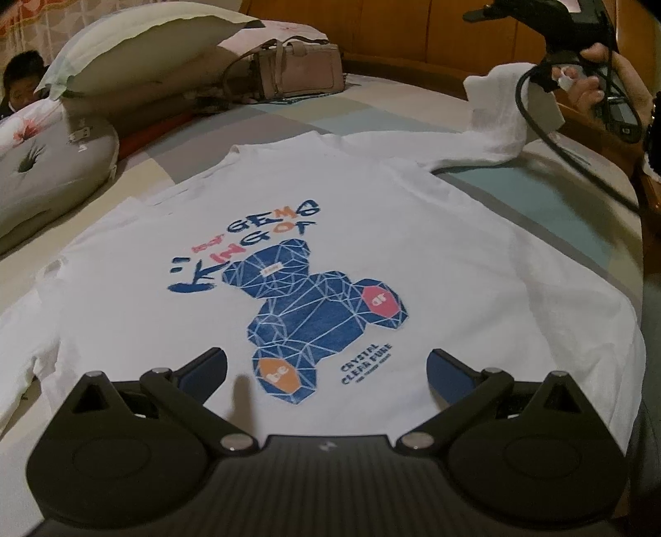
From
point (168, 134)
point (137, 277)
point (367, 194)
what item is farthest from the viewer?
point (168, 134)

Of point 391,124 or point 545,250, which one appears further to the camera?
point 391,124

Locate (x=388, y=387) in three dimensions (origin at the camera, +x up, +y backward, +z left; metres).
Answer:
(-0.059, -0.156, -0.033)

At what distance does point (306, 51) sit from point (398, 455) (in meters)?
0.768

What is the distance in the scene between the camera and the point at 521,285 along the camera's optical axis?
0.202m

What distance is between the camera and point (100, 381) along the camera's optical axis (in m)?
0.074

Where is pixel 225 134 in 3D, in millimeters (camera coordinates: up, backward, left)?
(237, -452, 169)

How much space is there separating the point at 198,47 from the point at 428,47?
610mm

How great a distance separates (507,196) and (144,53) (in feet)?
2.036

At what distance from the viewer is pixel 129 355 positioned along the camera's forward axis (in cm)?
17.1

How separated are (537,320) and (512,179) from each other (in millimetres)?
232

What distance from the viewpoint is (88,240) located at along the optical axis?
0.868 feet

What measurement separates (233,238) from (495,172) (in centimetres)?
32.6

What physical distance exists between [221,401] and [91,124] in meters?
0.567

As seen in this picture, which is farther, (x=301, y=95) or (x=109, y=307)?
(x=301, y=95)

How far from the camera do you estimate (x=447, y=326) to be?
182 millimetres

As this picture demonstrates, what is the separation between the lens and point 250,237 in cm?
25.0

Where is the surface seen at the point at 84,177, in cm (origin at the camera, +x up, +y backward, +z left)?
(14.5, -32.1, 34.7)

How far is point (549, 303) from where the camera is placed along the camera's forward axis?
18.8 cm

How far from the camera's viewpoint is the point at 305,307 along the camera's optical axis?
197 millimetres

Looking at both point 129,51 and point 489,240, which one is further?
point 129,51

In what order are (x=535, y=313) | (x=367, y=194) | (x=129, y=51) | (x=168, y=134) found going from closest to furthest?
(x=535, y=313)
(x=367, y=194)
(x=129, y=51)
(x=168, y=134)

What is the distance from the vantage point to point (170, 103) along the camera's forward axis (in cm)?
55.6
